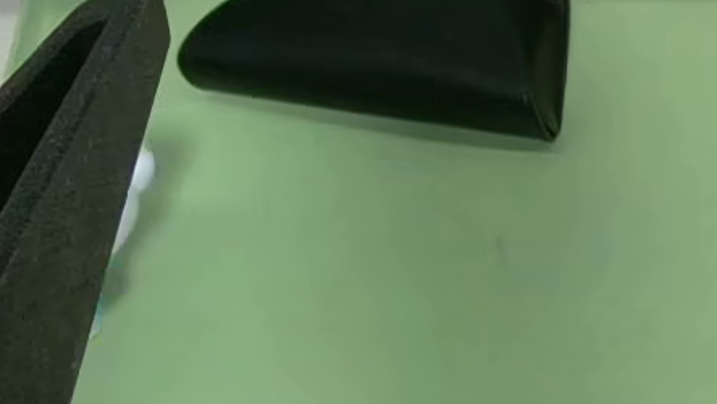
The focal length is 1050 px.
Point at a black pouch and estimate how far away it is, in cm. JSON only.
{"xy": [394, 42], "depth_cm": 45.0}
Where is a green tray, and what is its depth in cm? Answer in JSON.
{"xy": [423, 341], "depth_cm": 43.8}
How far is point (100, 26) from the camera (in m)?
0.107
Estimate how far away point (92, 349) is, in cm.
48.0
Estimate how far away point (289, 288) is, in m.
0.464
